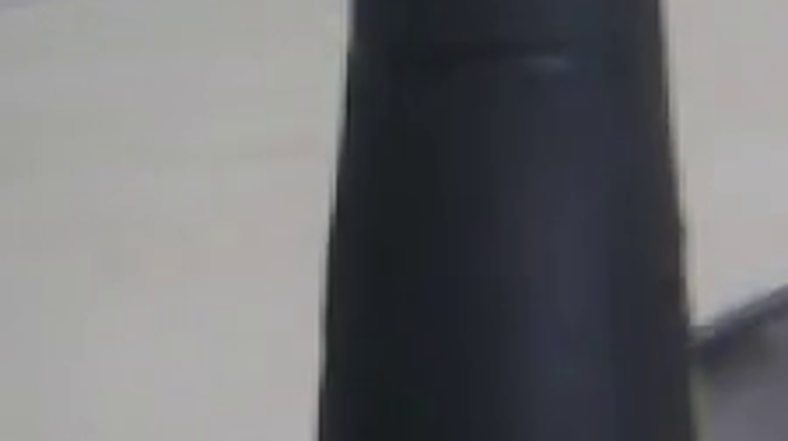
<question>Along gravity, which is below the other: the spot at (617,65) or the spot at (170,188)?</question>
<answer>The spot at (170,188) is lower.</answer>
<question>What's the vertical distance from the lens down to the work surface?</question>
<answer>The camera is at 12 inches.</answer>
